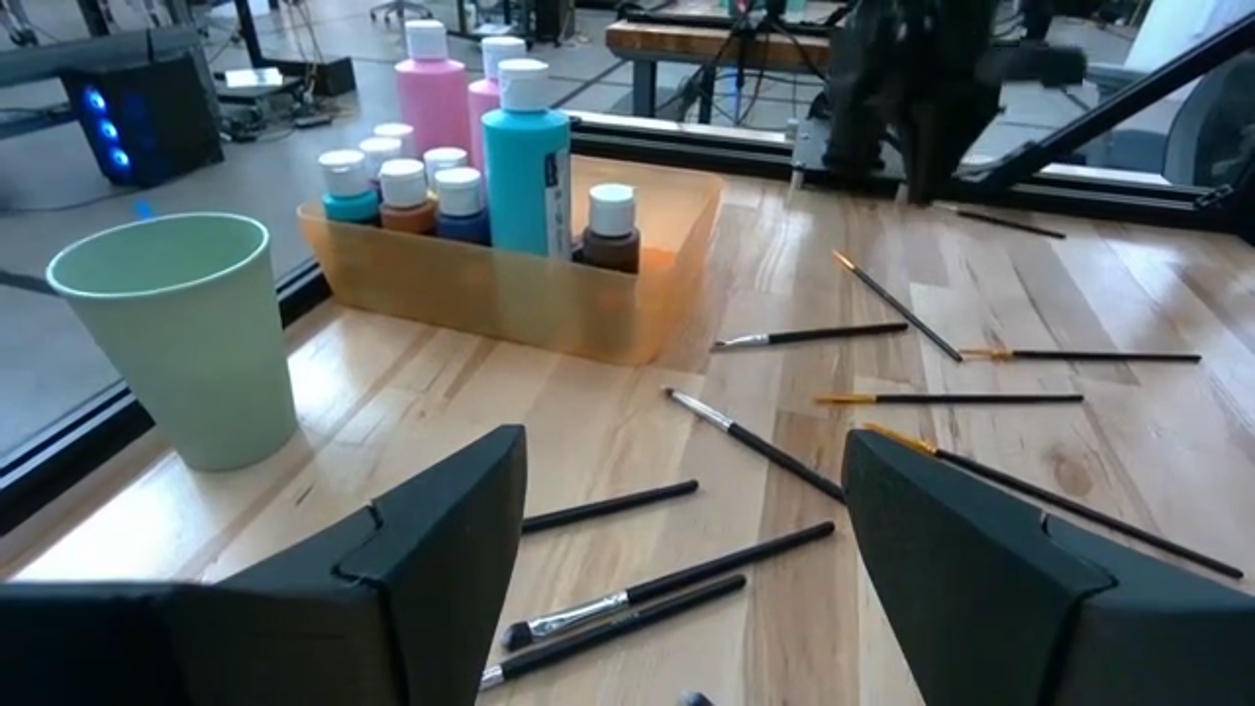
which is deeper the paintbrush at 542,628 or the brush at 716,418 The brush.
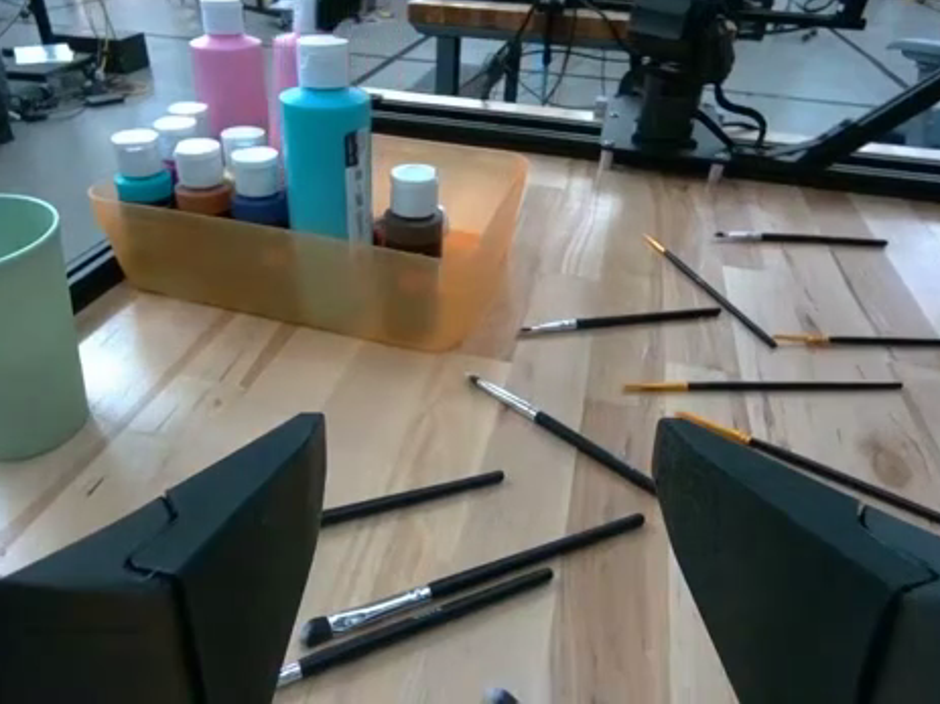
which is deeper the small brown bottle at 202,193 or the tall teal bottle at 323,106 The small brown bottle.
